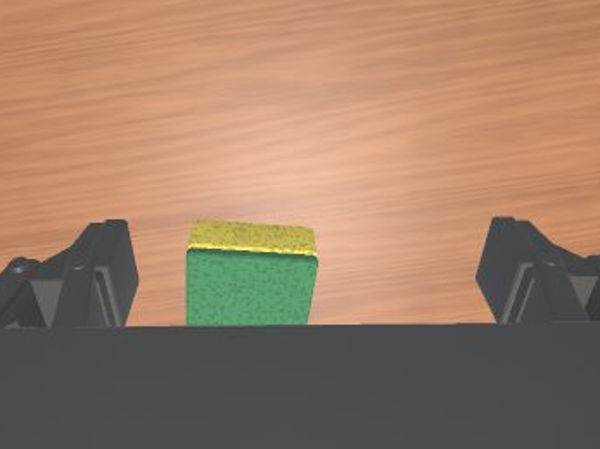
1. The sponge: still ahead of the fingertips after they advance 4.7 cm in the direction they face? Return a boolean.
True
2. The spot at (180, 213): still ahead of the fingertips after they advance 18 cm in the direction they face? Return a boolean.
False
3. Does the ray from the fingers go within 4 cm of the sponge? Return a boolean.
False
4. How far across, left or right, is the spot at (180, 213) from the jaws in cm?
Left by 6.1 cm.
